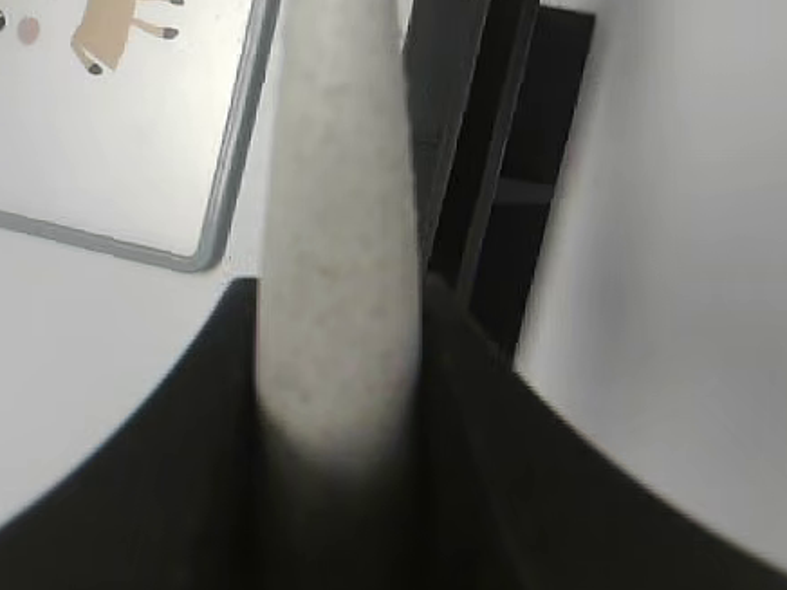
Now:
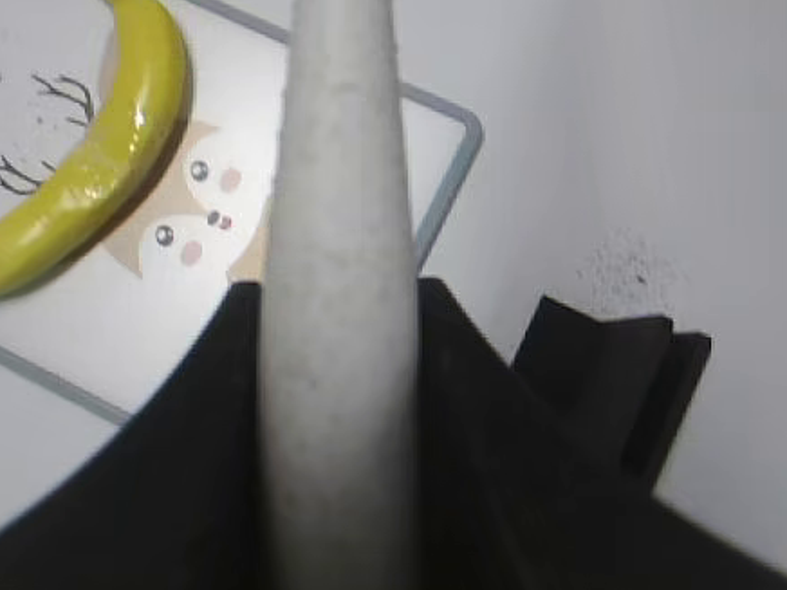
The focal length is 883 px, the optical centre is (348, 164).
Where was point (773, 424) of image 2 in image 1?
[694, 54]
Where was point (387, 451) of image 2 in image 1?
moved
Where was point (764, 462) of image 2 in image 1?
[690, 98]
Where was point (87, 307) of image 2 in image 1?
out of view
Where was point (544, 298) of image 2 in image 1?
out of view
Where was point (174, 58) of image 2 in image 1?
out of view
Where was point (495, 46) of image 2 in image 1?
out of view
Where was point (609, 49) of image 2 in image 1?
out of view
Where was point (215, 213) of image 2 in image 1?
out of view
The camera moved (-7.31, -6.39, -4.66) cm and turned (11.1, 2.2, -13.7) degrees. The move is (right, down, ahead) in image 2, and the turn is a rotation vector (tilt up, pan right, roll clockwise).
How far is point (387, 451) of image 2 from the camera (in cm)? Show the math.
Same point in image 1: it moved, so can't triangulate
Estimated depth ≈ 9.4 cm
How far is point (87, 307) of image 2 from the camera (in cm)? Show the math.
Same point in image 1: out of view, so can't triangulate
Estimated depth ≈ 46.0 cm
